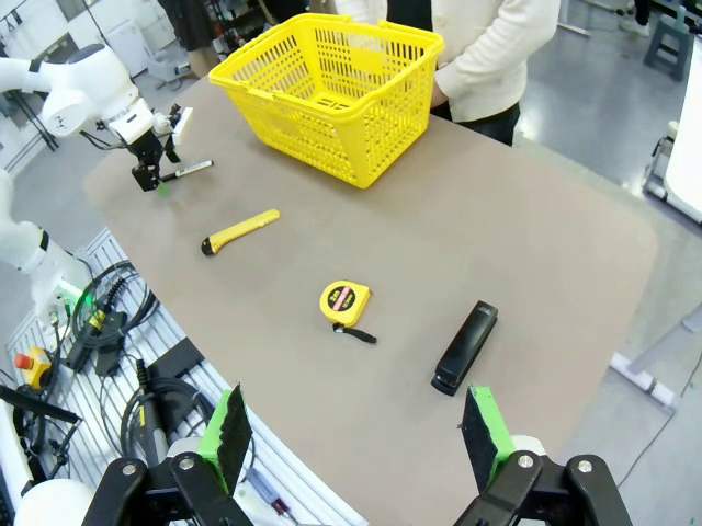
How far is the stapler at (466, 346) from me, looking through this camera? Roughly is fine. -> 44 centimetres
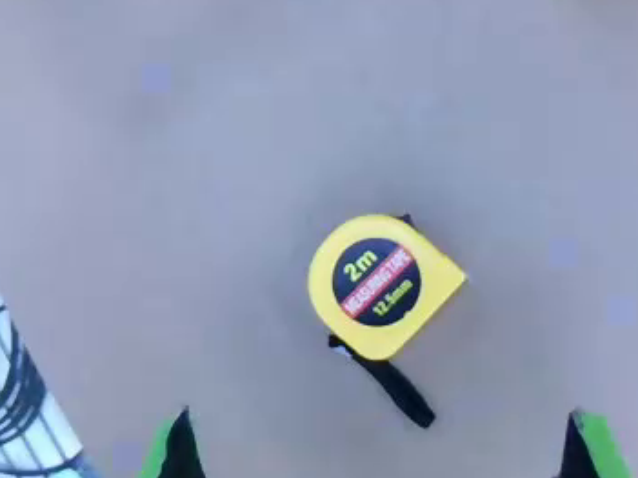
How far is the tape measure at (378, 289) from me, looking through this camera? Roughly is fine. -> 29 centimetres
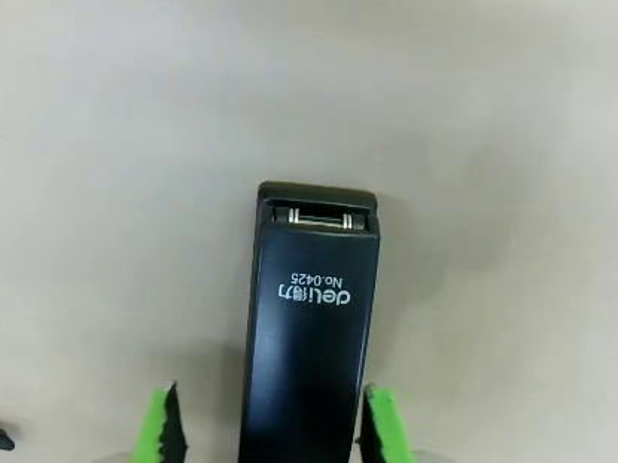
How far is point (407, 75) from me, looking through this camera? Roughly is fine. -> 14 centimetres
